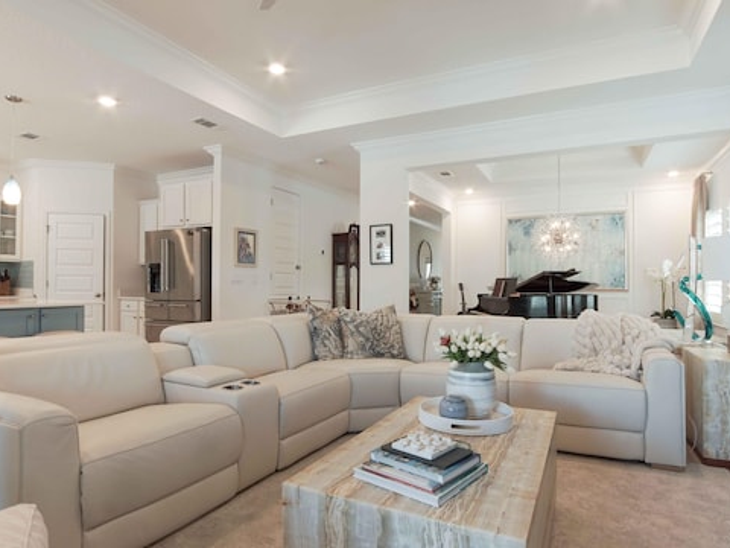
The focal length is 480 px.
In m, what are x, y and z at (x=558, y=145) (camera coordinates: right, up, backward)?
(1.75, 1.16, -4.33)

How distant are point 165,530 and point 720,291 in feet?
18.6

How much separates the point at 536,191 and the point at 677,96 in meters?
3.84

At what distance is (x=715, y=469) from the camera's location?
109 inches

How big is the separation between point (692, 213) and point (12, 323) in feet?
25.5

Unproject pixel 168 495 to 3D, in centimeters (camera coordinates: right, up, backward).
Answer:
(-80, -90, -192)

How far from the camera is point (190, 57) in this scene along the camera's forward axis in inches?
145

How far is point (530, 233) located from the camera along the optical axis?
7800 millimetres

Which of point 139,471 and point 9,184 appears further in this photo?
point 9,184

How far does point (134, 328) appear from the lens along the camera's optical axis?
6026mm

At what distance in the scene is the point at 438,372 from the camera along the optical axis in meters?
3.33

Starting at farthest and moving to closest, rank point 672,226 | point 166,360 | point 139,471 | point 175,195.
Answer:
point 672,226, point 175,195, point 166,360, point 139,471

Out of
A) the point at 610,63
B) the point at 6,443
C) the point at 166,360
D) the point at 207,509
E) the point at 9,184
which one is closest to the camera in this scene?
the point at 6,443

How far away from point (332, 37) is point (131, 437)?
2.89 meters

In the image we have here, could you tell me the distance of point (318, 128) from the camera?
466 centimetres

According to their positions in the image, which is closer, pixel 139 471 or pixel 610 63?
pixel 139 471

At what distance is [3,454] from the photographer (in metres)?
1.49

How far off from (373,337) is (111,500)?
236 cm

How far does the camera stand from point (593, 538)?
200cm

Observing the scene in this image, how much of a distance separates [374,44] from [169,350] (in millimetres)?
2578

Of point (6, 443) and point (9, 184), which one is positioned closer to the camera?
point (6, 443)

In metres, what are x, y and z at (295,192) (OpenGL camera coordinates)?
(-0.96, 1.13, -6.58)

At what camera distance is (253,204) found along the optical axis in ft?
18.8
